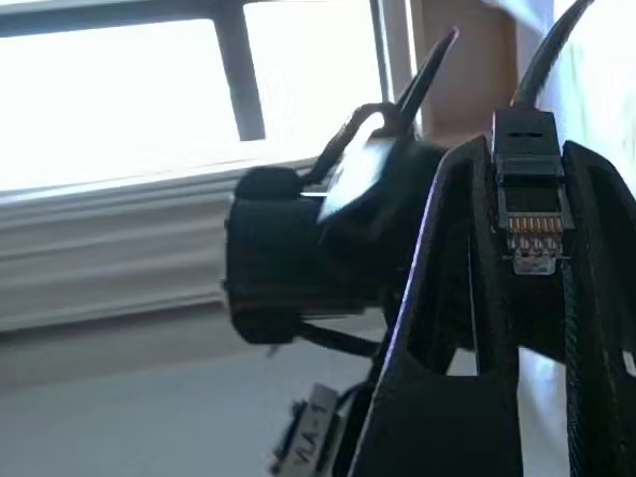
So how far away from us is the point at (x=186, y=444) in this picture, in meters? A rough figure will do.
It's roughly 2.66 m from the lens.
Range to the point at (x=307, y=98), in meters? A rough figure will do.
That's 2.79 m.
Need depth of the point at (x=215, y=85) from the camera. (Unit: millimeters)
Its depth is about 2760 mm.
